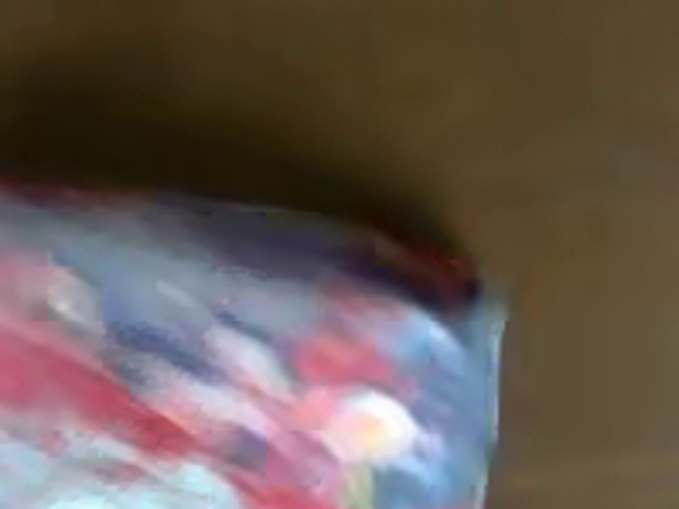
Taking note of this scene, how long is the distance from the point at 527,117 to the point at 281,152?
2.06 inches

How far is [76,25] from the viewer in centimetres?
24.6

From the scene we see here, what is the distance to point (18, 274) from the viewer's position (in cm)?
19.6

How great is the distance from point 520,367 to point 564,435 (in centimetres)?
1.8

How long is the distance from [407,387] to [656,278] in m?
0.07

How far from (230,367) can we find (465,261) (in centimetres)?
6.8

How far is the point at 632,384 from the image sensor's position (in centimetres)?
23.3

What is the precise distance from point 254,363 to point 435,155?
7.0cm

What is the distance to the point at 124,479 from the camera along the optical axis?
193mm

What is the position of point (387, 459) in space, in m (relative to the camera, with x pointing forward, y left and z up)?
(0.187, -0.008, -0.035)

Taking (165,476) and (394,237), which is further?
(394,237)

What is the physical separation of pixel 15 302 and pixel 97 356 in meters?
0.02

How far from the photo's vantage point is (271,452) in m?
0.19

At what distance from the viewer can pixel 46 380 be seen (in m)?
0.20

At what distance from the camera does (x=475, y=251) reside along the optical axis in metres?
0.24

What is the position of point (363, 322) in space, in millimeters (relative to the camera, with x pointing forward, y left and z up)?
(186, -4, -12)

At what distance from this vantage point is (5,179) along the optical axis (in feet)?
0.83

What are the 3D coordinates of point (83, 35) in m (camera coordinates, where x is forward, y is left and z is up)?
(0.246, 0.054, 0.045)

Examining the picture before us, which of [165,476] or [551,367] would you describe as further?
[551,367]

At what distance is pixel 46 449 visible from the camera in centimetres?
19.5

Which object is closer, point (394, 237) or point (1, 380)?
point (1, 380)
